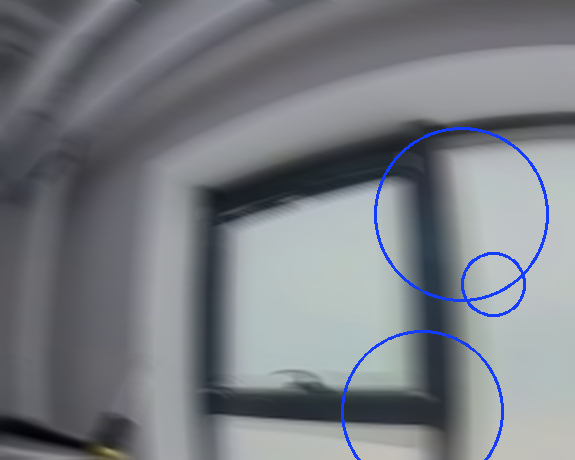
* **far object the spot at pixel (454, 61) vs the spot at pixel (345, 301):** spot at pixel (345, 301)
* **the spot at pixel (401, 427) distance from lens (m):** 0.765
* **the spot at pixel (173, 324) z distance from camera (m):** 1.145
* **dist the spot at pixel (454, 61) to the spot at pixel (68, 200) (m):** 1.784
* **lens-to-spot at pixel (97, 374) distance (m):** 1.126
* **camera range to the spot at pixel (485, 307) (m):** 0.806
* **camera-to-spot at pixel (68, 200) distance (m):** 1.624
